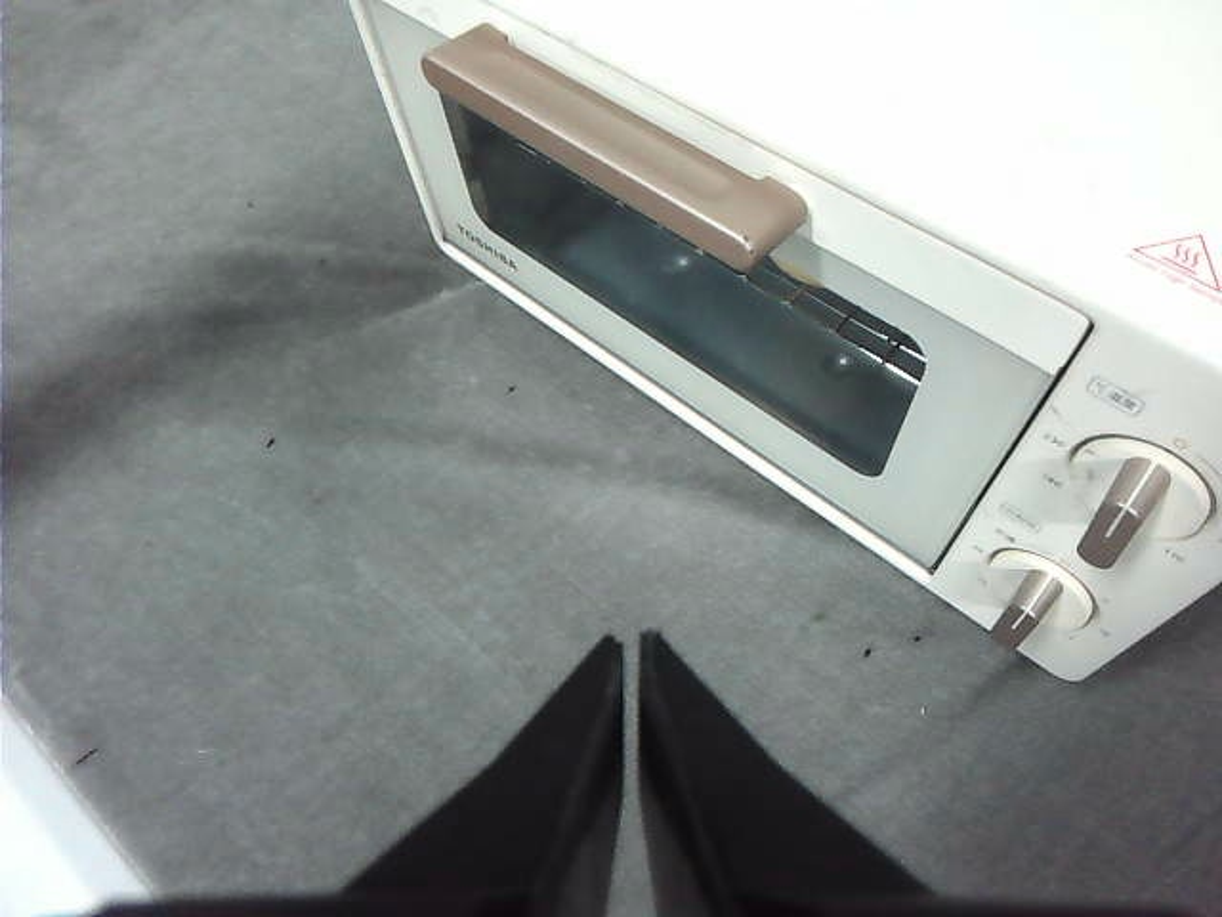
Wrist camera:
### Please tell me the depth of the handle at x=732, y=214 as seen from the camera. A rough figure will do.
About 24 cm

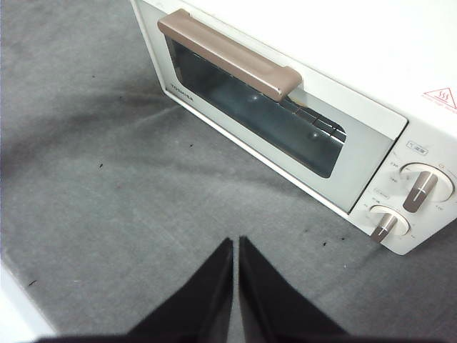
### Please tell me the depth of the handle at x=273, y=80 as seen from the camera. A rough figure will do.
About 24 cm

